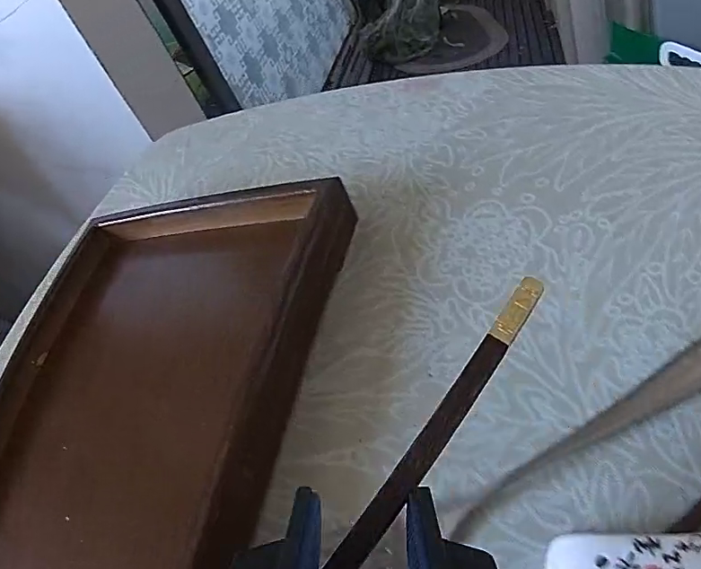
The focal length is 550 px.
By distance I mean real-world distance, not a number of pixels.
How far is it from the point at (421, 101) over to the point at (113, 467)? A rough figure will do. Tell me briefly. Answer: They're about 28 cm apart.
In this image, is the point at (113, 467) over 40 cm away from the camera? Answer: nope
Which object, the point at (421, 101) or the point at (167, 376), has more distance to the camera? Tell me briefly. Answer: Looks like the point at (421, 101).
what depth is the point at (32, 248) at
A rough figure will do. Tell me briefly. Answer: Estimated at 93 cm.
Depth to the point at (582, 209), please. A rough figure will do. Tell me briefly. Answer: Roughly 24 cm from the viewpoint.
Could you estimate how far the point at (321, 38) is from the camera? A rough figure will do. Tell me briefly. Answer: Roughly 138 cm.
